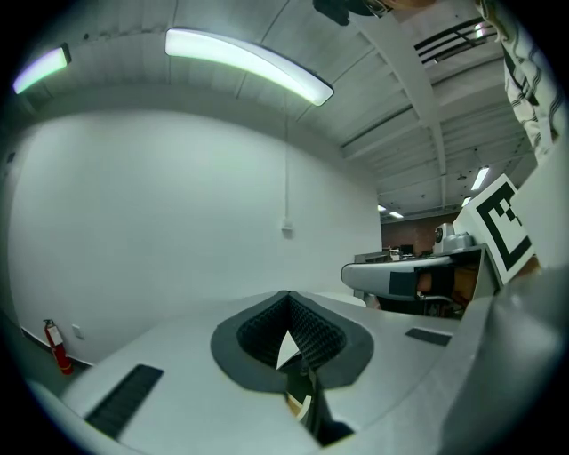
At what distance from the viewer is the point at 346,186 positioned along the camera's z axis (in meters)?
1.62

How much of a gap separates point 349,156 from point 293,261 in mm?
1618

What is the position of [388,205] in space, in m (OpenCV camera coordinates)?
(3.714, -0.747, 4.147)

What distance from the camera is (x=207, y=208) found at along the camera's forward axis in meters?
0.80

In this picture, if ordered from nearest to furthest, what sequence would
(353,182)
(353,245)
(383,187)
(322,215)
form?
1. (322,215)
2. (353,245)
3. (353,182)
4. (383,187)

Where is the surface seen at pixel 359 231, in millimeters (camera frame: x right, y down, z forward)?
(993, 71, 1666)

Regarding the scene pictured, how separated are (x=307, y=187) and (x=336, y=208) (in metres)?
0.45

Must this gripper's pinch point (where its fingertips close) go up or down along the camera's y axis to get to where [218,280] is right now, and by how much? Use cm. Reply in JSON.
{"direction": "down", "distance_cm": 29.8}

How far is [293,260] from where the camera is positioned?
1086 mm

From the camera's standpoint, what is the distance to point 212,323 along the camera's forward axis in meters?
0.53

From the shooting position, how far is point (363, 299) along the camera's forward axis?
140.3 cm

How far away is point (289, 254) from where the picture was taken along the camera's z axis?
3.516 feet

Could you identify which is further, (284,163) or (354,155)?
(354,155)

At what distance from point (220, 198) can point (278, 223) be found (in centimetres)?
46.7

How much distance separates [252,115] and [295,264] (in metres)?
1.44

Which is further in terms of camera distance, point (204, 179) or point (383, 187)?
point (383, 187)

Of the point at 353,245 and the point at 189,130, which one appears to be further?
the point at 353,245

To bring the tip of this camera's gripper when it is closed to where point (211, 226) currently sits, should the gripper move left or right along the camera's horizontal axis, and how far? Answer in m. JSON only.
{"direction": "left", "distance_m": 0.489}

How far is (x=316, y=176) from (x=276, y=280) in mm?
1082

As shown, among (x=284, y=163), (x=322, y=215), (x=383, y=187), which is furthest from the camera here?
(x=383, y=187)

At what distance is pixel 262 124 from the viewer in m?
1.08

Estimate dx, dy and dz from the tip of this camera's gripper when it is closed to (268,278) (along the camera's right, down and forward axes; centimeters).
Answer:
(-14.0, 33.8, 84.4)

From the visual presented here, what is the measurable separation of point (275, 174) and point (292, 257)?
71.2 cm

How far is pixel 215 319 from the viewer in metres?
0.57

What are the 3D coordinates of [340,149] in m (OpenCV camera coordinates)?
(0.779, -1.100, 1.691)

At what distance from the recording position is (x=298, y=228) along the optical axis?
1147mm

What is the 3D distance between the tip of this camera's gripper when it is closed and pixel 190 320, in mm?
769
